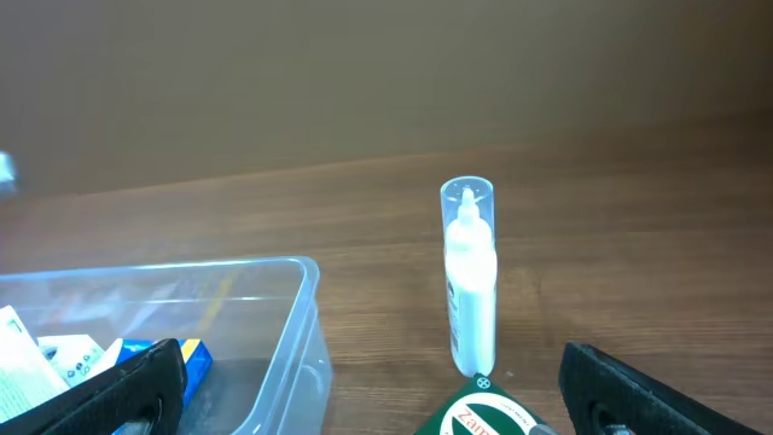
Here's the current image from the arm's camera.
### Express the bottle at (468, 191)'s location in a fingertip-centered frame whose axes match the camera (x right, y down, z forward). Units: centimetres.
(4.6, -4.8, 11.6)

